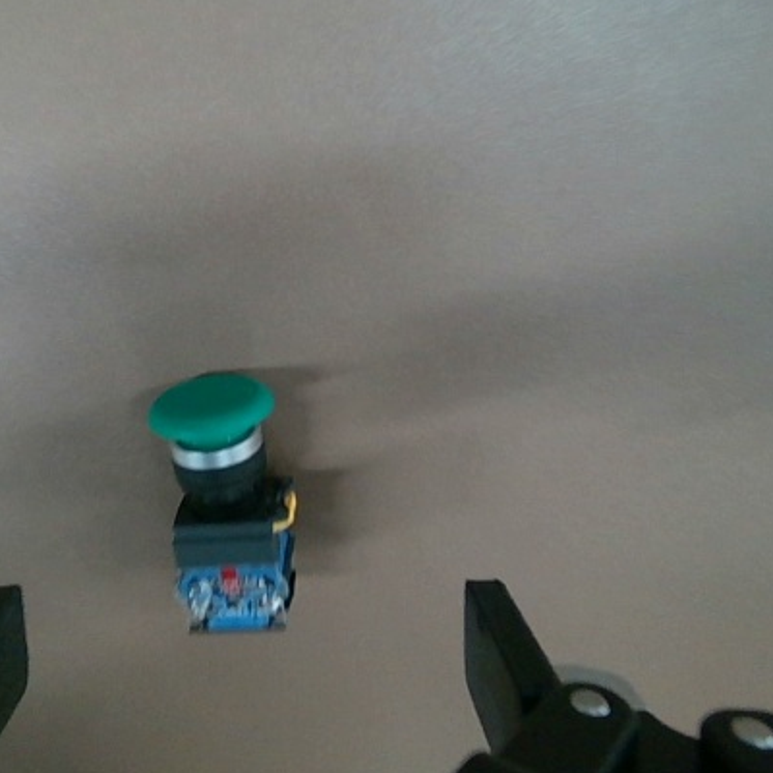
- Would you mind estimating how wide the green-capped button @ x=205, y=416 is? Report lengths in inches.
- 1.5 in
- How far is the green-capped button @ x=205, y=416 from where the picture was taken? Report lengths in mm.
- The green-capped button @ x=205, y=416 sits about 224 mm away.
